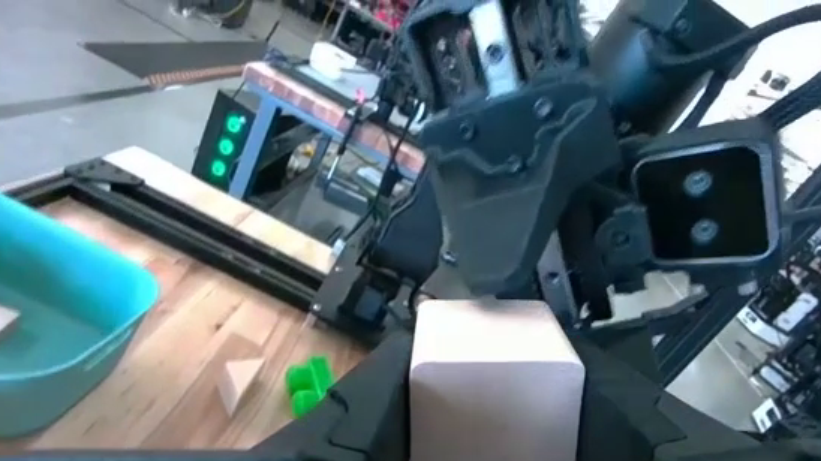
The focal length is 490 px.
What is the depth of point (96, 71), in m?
2.85
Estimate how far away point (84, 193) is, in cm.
54.9
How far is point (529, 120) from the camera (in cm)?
15.3
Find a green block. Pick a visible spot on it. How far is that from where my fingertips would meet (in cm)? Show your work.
Where the fingertips would meet: pixel (484, 358), depth ≈ 11.0 cm
Green block: pixel (310, 374), depth ≈ 47.3 cm
Ahead = object depth - fingertip depth = 47.3 - 11.0 = 36.3 cm
Right of the fingertips ≈ -13.6 cm
Down from the fingertips ≈ 8.0 cm
Distance = √(ahead² + right² + down²) = √(36.3² + (-13.6)² + 8.0²) = 39.6 cm
